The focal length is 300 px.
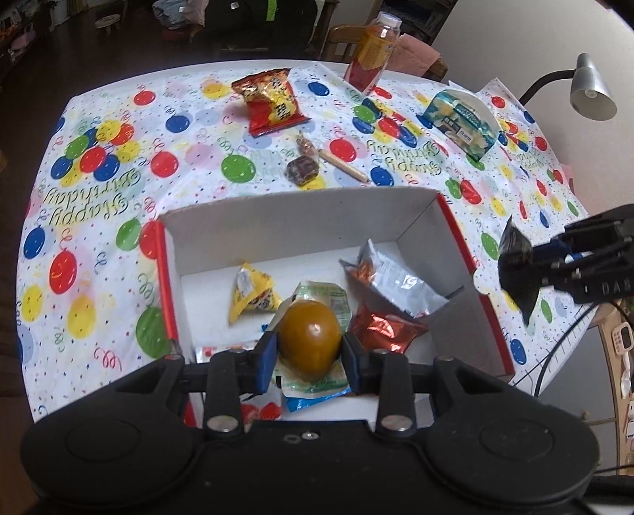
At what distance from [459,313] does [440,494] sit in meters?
0.28

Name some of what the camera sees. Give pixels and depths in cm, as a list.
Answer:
- desk (99, 254): 27.2 cm
- teal packet (462, 123): 49.5 cm
- bottle (371, 60): 44.6 cm
- white box (301, 216): 26.9 cm
- stick (344, 165): 40.6 cm
- red snack bag (272, 105): 38.0 cm

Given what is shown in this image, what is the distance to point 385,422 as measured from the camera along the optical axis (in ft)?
0.20

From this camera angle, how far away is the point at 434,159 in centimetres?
48.1

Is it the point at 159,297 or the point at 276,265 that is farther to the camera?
the point at 276,265

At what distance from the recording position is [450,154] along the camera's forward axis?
514 mm

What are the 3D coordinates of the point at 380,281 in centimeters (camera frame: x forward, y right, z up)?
(30.2, 7.2, -1.2)

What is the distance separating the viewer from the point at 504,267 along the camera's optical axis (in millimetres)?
183

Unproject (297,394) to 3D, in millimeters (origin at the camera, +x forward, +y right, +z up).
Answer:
(155, -8, -70)

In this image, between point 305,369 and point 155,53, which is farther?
point 155,53

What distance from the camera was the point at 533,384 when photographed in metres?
0.35

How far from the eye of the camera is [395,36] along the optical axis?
40.0cm

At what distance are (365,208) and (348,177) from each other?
140 mm

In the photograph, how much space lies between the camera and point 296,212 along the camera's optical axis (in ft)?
0.85

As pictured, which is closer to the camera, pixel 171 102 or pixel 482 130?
pixel 171 102

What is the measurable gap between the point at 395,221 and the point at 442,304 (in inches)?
4.35

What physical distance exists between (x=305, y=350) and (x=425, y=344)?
0.24 m

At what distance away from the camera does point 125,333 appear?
24.9 cm
